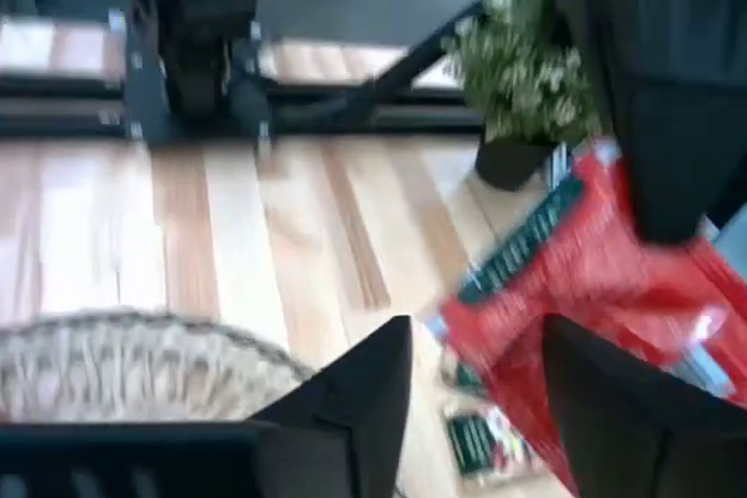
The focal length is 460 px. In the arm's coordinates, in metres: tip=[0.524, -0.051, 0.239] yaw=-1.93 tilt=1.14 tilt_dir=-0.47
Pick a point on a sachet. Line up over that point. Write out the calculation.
Sachet: pixel (603, 288)
Where the gripper would land: (480, 337)
Gap right in the picture: about 0.026 m
Gap up in the picture: about 0.008 m
Picture right, in the arm's axes = (cos(yaw), sin(yaw)) = (cos(-1.93), sin(-1.93)) = (-0.352, -0.936)
Picture up, in the arm's axes = (-sin(yaw), cos(yaw)) = (0.936, -0.352)
Move = gap right * picture right + gap up * picture up = 0.026 * (-0.352, -0.936) + 0.008 * (0.936, -0.352) = (-0.002, -0.027) m
New position = tip + move = (0.524, -0.051) + (-0.002, -0.027) = (0.522, -0.078) m
Distance to move = sqrt((-0.002)^2 + (-0.027)^2) = 0.027 m
Lined up already (within 0.02 m)? 0.027 >= 0.02, so no
